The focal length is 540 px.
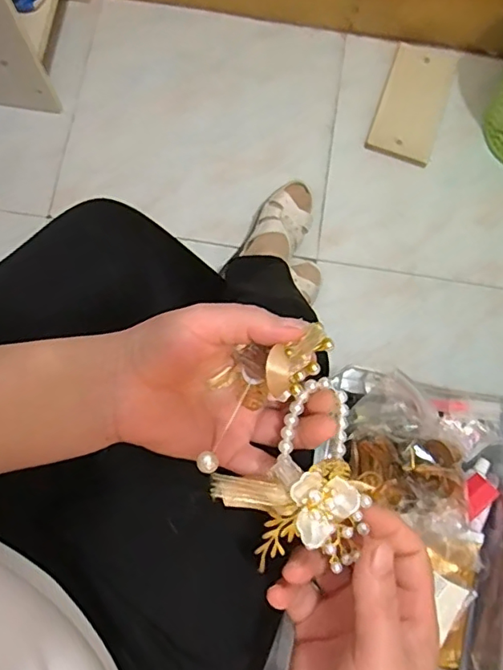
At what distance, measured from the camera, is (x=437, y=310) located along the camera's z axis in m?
0.978

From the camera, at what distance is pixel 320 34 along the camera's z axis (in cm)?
109.7

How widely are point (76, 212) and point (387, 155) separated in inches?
29.35

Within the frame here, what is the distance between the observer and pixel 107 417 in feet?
0.922

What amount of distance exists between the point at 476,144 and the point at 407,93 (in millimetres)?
170

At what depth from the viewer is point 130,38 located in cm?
105.3

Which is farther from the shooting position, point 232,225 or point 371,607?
point 232,225

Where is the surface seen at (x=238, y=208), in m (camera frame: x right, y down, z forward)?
(-0.024, -0.234, 0.993)

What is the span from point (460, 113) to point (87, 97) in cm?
73.4

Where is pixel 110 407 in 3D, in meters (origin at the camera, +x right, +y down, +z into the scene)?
(-0.074, 0.038, 0.280)

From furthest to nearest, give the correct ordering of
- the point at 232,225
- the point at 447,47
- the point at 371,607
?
the point at 447,47, the point at 232,225, the point at 371,607

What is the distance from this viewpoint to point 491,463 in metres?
0.468

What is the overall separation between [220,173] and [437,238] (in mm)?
430

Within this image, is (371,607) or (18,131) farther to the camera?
(18,131)

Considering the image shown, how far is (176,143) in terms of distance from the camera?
1052mm

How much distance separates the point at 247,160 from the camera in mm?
1035

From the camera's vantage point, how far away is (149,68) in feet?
3.419

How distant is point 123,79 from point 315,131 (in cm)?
38.6

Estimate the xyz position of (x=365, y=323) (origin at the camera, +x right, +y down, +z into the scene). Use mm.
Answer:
(199, -20, 944)

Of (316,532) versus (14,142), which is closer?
(316,532)

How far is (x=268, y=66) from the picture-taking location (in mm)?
1078

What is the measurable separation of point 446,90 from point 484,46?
0.125 meters

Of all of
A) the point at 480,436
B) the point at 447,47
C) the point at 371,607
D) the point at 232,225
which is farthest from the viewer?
the point at 447,47
